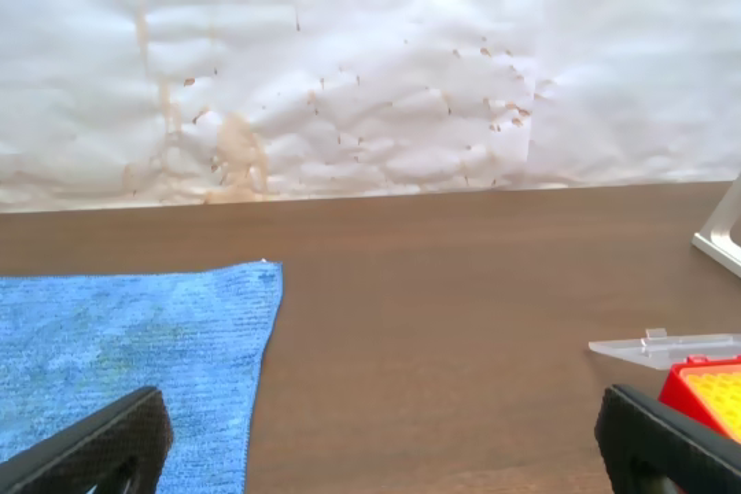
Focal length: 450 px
[request] Would you need to slide right to line up with the cloth at <93, 364>? True or false?
[reply] false
[request] How much more must the gripper move forward for its fingers to be level with the cloth at <93, 364>? In centimetres, please. Number only.
[reply] 18.1
